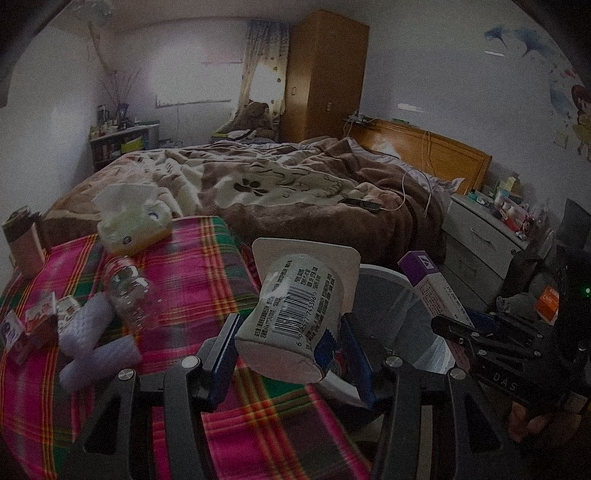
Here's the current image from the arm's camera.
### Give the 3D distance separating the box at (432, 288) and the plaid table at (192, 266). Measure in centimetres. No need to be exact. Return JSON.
{"value_cm": 32}

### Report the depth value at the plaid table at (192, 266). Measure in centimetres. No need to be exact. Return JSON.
{"value_cm": 32}

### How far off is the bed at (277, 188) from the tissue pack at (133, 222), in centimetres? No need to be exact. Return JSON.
{"value_cm": 58}

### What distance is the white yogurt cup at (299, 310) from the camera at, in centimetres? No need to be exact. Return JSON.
{"value_cm": 9}

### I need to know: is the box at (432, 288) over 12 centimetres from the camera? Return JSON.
{"value": true}

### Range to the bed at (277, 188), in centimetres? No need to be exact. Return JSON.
{"value_cm": 81}

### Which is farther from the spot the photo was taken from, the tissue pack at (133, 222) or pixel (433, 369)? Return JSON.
{"value": "tissue pack at (133, 222)"}

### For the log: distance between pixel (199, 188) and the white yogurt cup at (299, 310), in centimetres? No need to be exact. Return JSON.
{"value_cm": 79}

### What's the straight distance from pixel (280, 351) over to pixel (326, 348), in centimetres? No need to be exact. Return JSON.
{"value_cm": 2}

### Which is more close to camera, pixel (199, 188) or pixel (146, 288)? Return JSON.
{"value": "pixel (146, 288)"}

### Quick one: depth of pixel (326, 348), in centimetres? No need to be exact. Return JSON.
{"value_cm": 9}

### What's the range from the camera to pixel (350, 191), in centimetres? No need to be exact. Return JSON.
{"value_cm": 91}

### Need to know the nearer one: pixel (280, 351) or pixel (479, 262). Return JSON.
{"value": "pixel (280, 351)"}

